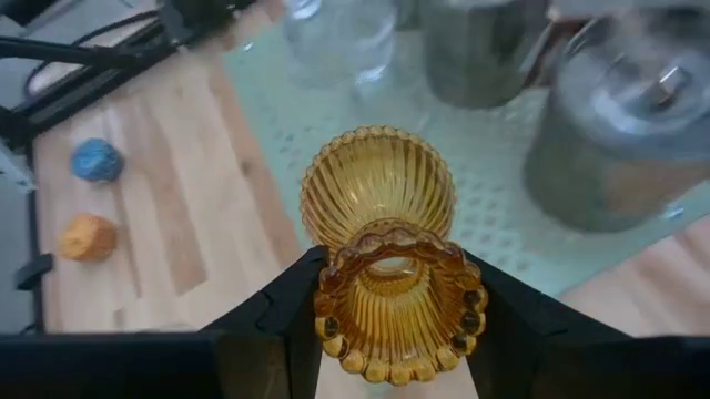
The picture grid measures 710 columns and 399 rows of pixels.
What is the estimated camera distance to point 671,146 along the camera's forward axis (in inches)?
5.32

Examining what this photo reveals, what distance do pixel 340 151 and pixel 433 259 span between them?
0.126ft

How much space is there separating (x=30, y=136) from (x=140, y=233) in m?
0.335

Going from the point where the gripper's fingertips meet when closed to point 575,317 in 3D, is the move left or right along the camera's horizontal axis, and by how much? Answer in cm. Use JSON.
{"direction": "right", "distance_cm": 2.9}

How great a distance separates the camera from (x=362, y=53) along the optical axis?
303 mm

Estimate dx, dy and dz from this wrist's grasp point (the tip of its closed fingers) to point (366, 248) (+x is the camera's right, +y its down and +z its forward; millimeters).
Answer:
(-8, -8, -29)

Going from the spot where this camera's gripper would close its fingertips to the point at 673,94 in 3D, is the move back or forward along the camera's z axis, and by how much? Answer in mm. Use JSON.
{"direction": "forward", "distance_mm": 29}

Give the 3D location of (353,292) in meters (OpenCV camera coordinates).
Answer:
(-0.001, 0.022, 0.088)

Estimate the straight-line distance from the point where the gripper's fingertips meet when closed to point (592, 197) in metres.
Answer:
0.132

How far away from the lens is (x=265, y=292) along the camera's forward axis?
7.5cm

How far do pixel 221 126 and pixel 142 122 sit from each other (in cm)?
15.0

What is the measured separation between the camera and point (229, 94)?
54.0 cm

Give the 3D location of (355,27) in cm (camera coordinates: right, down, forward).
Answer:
(0.0, -15.2, 31.3)

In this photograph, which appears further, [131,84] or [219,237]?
[131,84]

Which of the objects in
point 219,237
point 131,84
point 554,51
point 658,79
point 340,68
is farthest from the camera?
point 131,84

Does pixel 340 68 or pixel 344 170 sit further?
pixel 340 68

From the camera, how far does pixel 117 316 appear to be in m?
0.450

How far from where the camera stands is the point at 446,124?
0.857 feet

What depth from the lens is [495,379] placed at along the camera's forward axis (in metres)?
0.075

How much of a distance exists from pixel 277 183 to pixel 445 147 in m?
0.127

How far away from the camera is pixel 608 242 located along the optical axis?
0.677 ft

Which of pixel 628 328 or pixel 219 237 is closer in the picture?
pixel 628 328

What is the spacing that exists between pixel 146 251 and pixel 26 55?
0.351m

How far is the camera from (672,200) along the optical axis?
176 millimetres

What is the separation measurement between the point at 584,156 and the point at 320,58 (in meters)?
0.222

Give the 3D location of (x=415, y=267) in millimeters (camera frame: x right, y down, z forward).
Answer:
(15, 17, 94)

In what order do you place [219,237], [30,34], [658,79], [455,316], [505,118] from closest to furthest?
[455,316]
[658,79]
[505,118]
[219,237]
[30,34]
